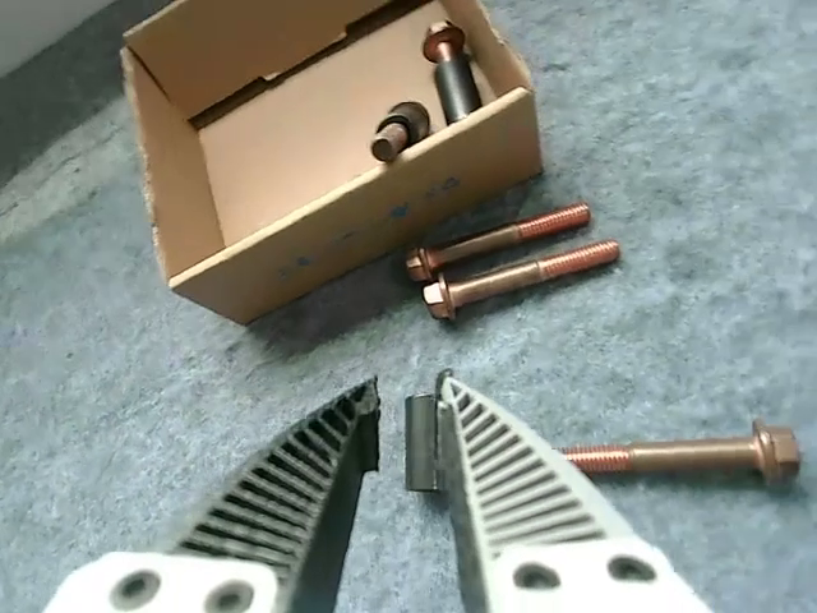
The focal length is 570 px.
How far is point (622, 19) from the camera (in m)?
0.253
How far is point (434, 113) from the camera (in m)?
0.268
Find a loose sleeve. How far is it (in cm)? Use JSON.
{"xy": [419, 443], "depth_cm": 20.5}
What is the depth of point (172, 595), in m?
0.071
